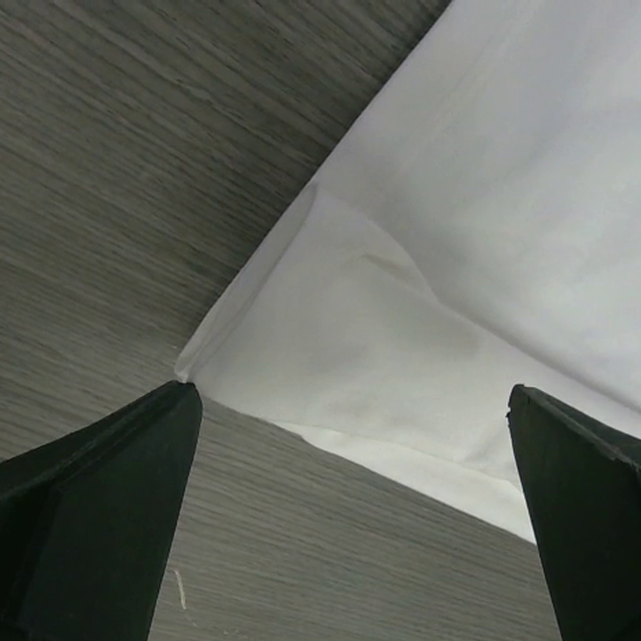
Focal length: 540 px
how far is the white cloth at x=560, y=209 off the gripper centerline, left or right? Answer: 67 millimetres right.
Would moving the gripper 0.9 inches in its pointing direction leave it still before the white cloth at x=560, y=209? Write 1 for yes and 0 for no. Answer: 1
